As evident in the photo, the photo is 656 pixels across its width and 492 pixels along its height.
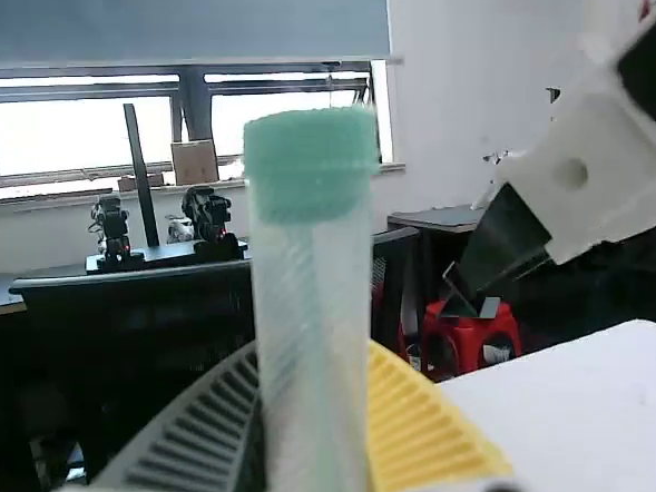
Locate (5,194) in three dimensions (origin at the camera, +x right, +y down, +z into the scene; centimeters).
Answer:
(-101.5, -16.3, 159.8)

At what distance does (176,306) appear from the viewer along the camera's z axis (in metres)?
0.536

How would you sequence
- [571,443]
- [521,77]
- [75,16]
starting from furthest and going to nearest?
1. [521,77]
2. [75,16]
3. [571,443]

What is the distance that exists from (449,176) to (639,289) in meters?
0.995

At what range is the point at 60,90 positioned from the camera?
5.347 feet

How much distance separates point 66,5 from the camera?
5.145 feet

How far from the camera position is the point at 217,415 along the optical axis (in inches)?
5.05

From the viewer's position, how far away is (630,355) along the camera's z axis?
0.596 metres

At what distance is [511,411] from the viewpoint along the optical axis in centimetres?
51.7

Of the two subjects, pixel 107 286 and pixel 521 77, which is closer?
pixel 107 286

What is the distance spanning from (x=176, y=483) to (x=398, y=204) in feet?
7.269

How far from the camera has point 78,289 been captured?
1.616 ft

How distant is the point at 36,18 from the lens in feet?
5.061

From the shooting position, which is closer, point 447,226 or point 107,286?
point 107,286

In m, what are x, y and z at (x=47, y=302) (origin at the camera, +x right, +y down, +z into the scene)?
(-0.273, 0.055, 0.494)

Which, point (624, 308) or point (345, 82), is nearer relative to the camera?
point (624, 308)

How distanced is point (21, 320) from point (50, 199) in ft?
1.681

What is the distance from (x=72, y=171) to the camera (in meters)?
1.670

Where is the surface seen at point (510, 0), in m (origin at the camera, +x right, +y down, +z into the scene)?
(0.871, -1.170, 2.399)

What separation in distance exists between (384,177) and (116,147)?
43.42 inches

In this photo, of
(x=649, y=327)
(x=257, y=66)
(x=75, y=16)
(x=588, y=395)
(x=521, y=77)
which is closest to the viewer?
(x=588, y=395)

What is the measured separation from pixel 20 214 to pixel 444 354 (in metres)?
1.531

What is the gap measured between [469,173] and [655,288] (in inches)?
40.86
